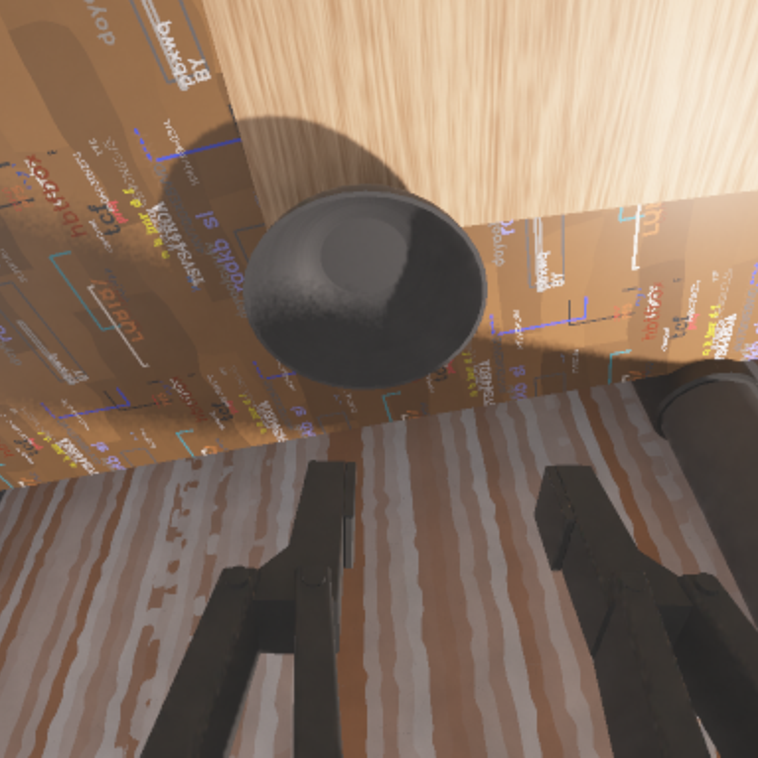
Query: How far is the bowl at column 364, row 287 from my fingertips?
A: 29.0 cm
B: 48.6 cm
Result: A
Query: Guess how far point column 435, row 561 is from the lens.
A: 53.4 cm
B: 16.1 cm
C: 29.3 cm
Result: A
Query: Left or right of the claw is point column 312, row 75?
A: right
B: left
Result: B
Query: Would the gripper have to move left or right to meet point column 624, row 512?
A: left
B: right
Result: B
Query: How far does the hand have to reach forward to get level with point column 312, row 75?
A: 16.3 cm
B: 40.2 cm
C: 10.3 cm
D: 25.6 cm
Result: D
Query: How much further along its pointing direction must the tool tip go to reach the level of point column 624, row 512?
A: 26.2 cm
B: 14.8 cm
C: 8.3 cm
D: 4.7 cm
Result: A
